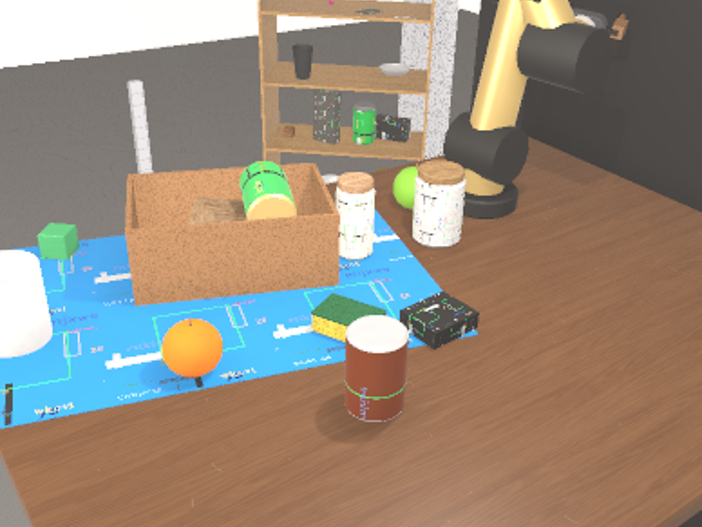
What distance separates the can located at (375, 368) from the box located at (438, 319)?
Answer:
0.21 metres
Pick the farther one: point (413, 176) or the box located at (438, 319).
Answer:
Point (413, 176)
Is the distance from the camera to the can located at (375, 368) smaller than the distance from the camera to the sponge located at (339, 316)?
Answer:
Yes
Does the gap between the lens and point (306, 169) exceed 0.94 metres?
Answer:
Yes
Which one is more distant from the lens: point (290, 142) or point (503, 67)?
Answer:
Point (290, 142)
